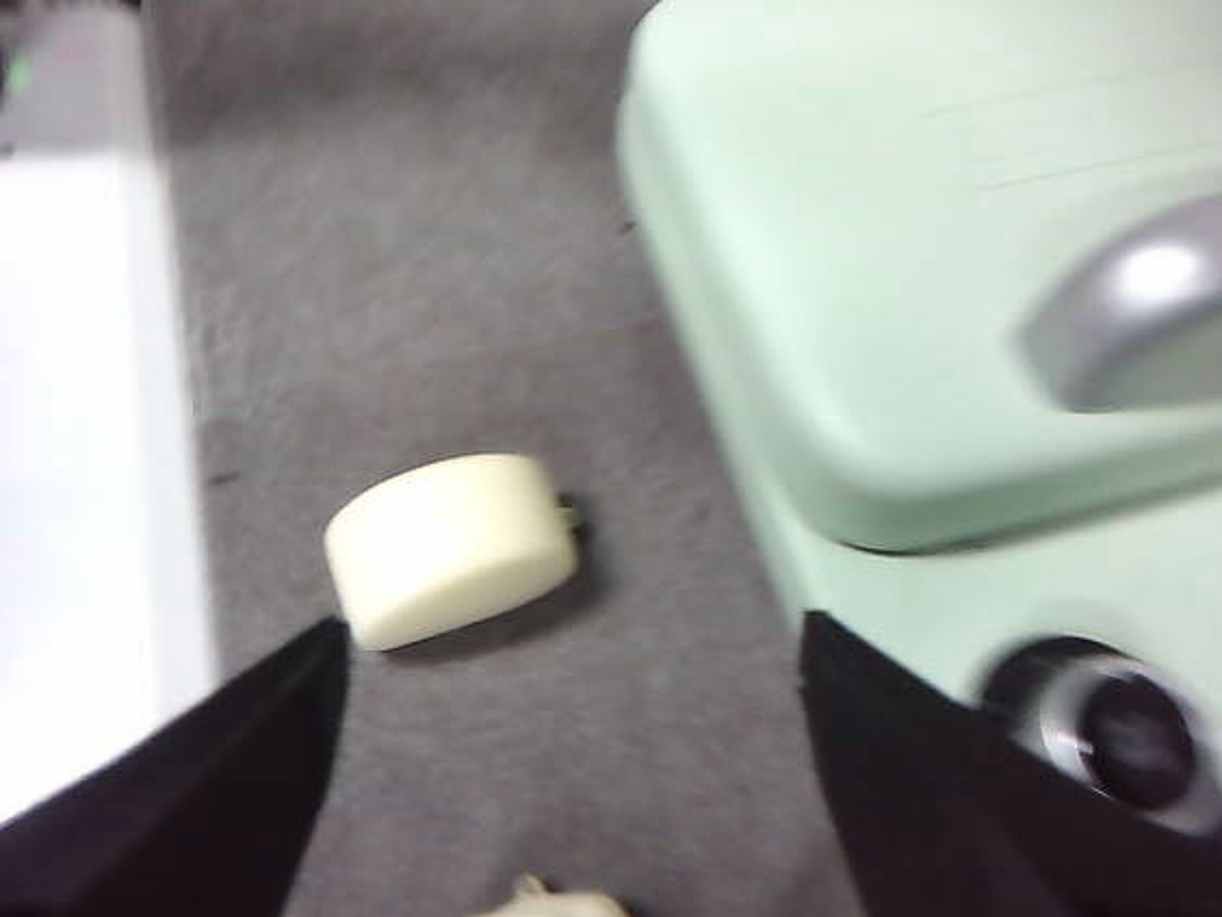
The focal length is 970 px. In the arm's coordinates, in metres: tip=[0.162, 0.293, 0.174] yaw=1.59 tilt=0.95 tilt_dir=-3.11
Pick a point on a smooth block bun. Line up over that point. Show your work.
Smooth block bun: pixel (453, 545)
Where the gripper would land: (579, 846)
Offset right in the image ≈ -0.031 m
Offset up in the image ≈ 0.062 m
Image right, in the arm's axes = (cos(yaw), sin(yaw)) = (cos(1.59), sin(1.59)) = (-0.019, 1.000)
Image up, in the arm's axes = (-sin(yaw), cos(yaw)) = (-1.000, -0.019)
Move = offset right × image right + offset up × image up = -0.031 × (-0.019, 1.000) + 0.062 × (-1.000, -0.019) = (-0.061, -0.032) m
Goal = tip + move = (0.162, 0.293) + (-0.061, -0.032) = (0.101, 0.261) m
Length of the move = √((-0.061)² + (-0.032)²) = 0.069 m
Already lined up (within 0.02 m)? 0.069 ≥ 0.02, so no
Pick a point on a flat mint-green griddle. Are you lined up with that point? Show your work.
Flat mint-green griddle: pixel (902, 224)
Where the gripper would land: (579, 846)
Offset right in the image ≈ 0.074 m
Offset up in the image ≈ 0.117 m
Image right, in the arm's axes = (cos(yaw), sin(yaw)) = (cos(1.59), sin(1.59)) = (-0.019, 1.000)
Image up, in the arm's axes = (-sin(yaw), cos(yaw)) = (-1.000, -0.019)
Move = offset right × image right + offset up × image up = 0.074 × (-0.019, 1.000) + 0.117 × (-1.000, -0.019) = (-0.118, 0.072) m
Goal = tip + move = (0.162, 0.293) + (-0.118, 0.072) = (0.044, 0.365) m
Length of the move = √((-0.118)² + 0.072²) = 0.138 m
Lined up (within 0.02 m)? 0.138 ≥ 0.02, so no
